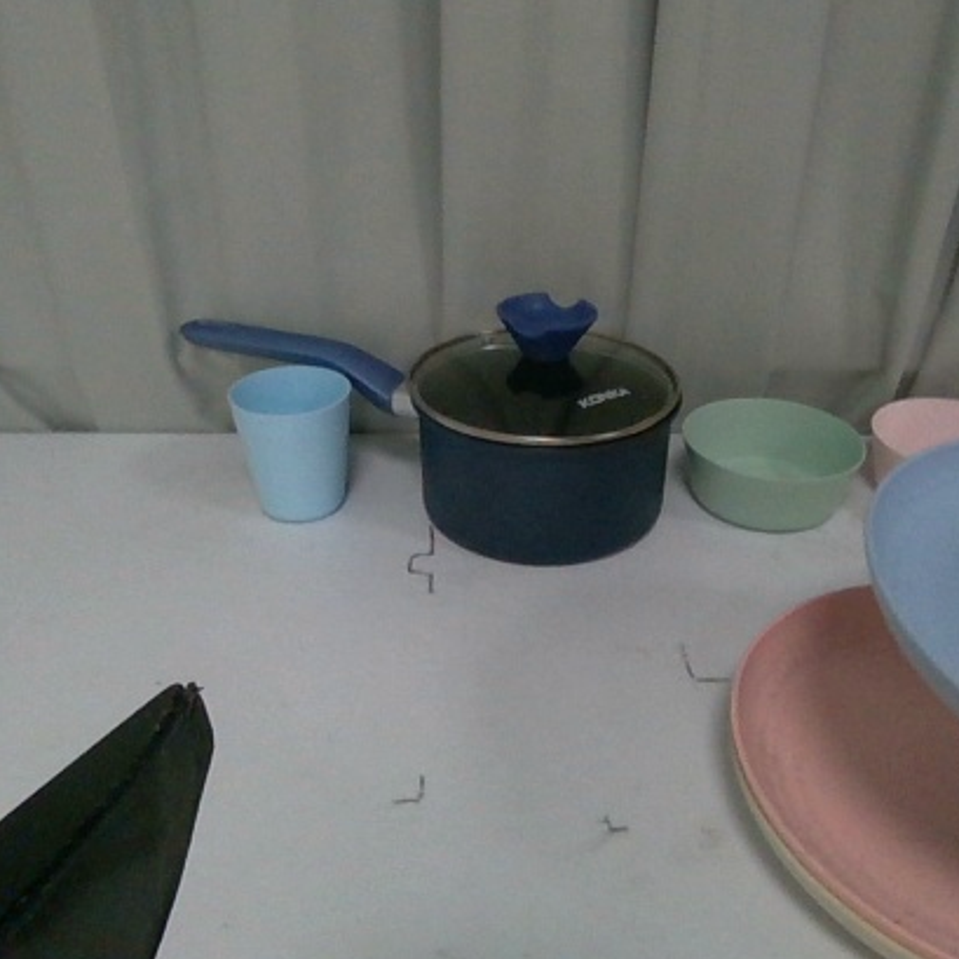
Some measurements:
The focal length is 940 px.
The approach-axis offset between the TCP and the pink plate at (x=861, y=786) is 21.0 cm.
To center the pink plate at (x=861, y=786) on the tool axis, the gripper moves 15.5 cm to the right and 24.2 cm down.
